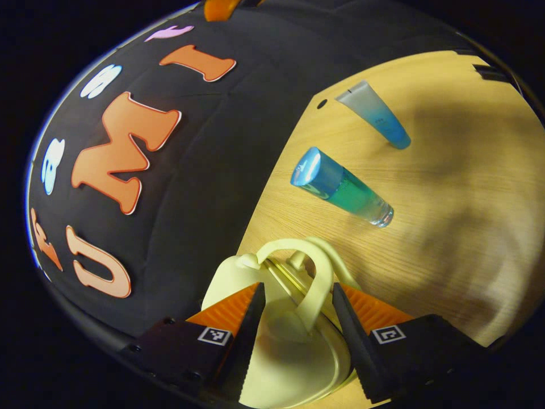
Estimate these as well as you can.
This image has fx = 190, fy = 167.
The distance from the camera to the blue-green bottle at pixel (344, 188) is 15.4 centimetres.
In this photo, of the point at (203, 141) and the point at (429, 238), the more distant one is the point at (203, 141).
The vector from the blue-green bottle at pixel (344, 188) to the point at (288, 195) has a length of 33.7 centimetres.
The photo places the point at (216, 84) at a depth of 50.6 centimetres.
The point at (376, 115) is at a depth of 17.9 centimetres.
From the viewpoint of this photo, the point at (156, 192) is 51.7 centimetres away.
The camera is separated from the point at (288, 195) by 49.0 centimetres.
